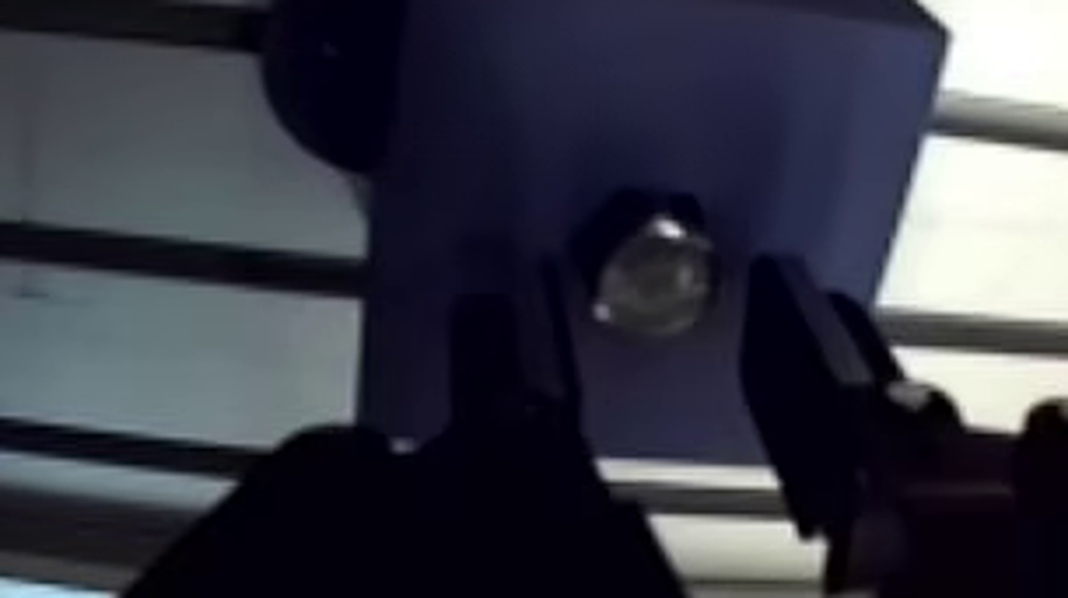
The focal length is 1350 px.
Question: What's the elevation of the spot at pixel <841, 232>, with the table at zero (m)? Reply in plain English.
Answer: Measured up from the table, the spot at pixel <841, 232> is at 0.074 m.

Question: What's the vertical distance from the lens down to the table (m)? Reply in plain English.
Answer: The camera is 0.234 m above the table.

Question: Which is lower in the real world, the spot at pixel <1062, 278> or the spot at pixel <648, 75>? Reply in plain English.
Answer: The one that's lower is the spot at pixel <1062, 278>.

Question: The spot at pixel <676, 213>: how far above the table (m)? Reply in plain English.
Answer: Relative to the table, the height of the spot at pixel <676, 213> is 0.078 m.

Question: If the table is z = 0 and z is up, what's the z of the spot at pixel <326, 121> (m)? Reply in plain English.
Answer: The spot at pixel <326, 121> is 0.015 m above the table.

